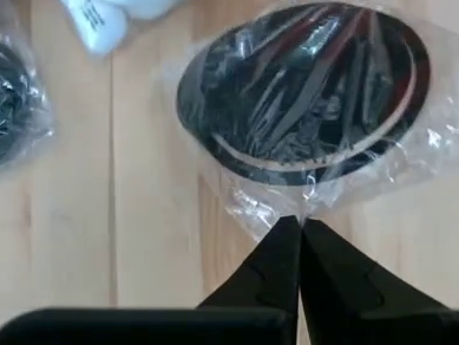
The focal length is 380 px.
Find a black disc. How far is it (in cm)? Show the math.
Pixel: (307, 82)
Endpoints: (198, 138), (425, 47)
Apparent size = √((425 − 198)² + (138 − 47)²) = 245 px
Real size ≈ 13.3 cm
Depth = focal length × real size ÷ apparent size = 380 × 13.3 ÷ 245 = 20.6 cm
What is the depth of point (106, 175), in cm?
20.1
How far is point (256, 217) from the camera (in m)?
0.201
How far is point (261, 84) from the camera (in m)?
0.201
